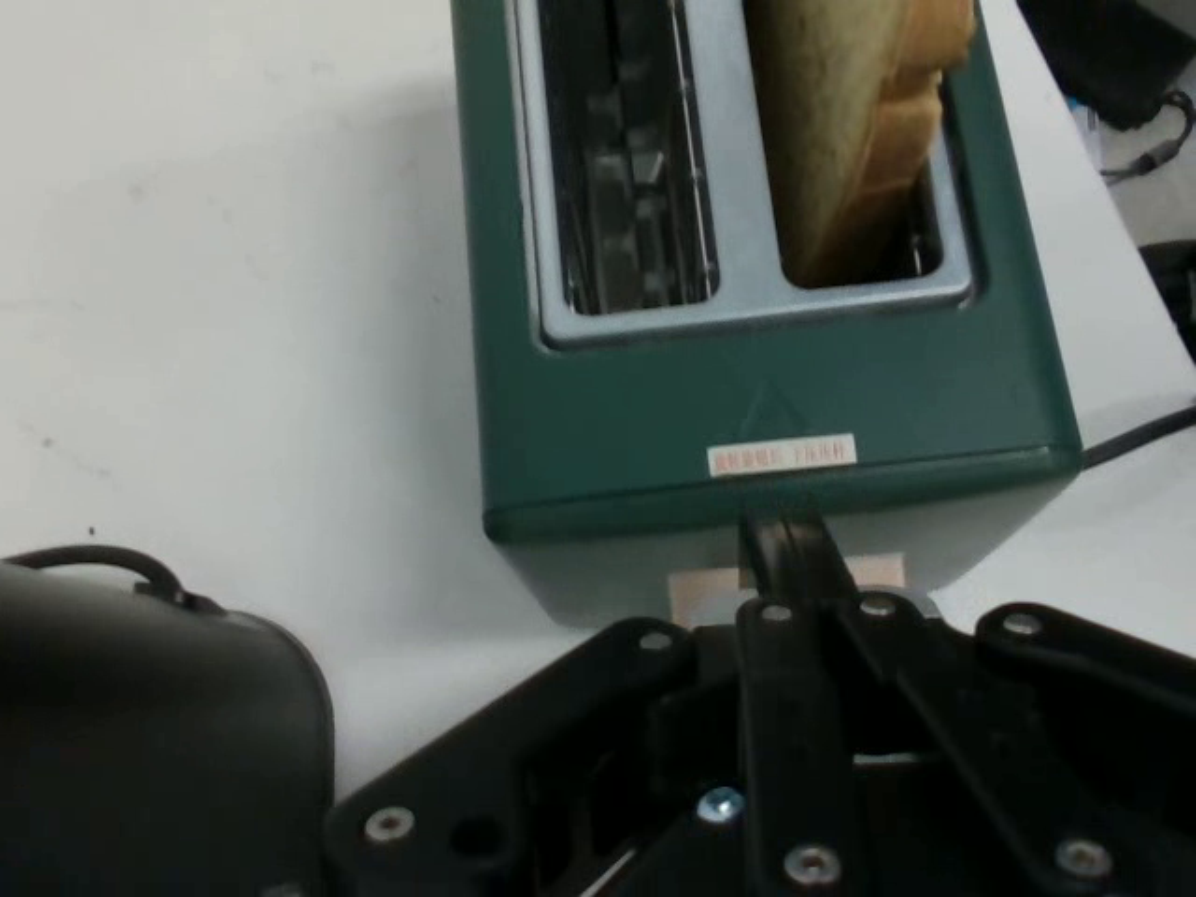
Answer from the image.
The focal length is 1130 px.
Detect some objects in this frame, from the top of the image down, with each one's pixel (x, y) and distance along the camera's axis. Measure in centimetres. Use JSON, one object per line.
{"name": "bread slice", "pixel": [851, 109], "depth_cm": 24.7}
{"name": "green toaster", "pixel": [649, 361], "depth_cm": 24.0}

